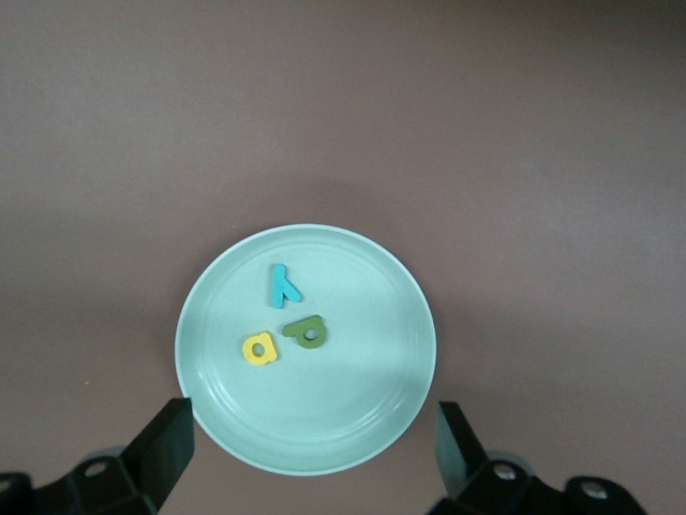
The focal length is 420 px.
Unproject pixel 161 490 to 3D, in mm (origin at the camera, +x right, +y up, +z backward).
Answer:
(-55, -69, -123)

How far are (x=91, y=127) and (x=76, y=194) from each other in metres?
0.054

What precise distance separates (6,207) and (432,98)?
0.344 metres

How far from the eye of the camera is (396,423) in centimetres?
33.3

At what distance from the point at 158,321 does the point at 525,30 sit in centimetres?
37.4

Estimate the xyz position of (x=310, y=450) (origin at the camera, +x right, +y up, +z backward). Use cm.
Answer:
(-2.9, -15.7, -34.1)

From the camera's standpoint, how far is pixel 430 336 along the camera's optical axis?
32.0 centimetres

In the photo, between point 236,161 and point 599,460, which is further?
point 599,460

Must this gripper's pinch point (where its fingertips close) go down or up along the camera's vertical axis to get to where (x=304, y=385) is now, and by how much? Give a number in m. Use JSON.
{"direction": "down", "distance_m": 0.044}

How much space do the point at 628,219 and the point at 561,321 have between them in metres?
0.102

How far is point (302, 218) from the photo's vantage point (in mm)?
332

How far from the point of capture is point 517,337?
350mm

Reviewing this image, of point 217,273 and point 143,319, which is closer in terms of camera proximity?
point 217,273

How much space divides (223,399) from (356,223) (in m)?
0.178

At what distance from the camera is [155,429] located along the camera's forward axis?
125 millimetres

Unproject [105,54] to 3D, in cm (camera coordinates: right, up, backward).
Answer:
(-18.3, 15.6, -31.2)

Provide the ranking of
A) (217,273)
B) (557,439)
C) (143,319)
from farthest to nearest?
(557,439)
(143,319)
(217,273)

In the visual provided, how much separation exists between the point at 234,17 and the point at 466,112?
194 millimetres

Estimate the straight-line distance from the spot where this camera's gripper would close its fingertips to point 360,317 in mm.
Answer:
171

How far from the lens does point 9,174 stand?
318 millimetres

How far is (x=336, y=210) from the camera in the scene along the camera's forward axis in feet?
1.089

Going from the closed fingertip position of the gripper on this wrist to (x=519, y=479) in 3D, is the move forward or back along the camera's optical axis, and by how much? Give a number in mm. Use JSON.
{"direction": "back", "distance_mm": 63}

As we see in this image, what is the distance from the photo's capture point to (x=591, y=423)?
361 mm

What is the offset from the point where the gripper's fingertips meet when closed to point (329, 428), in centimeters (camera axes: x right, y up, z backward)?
(-0.3, -8.1, -18.0)

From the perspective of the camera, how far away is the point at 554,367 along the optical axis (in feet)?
1.161

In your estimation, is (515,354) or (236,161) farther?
(515,354)

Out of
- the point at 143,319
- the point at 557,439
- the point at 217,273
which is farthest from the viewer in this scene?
the point at 557,439
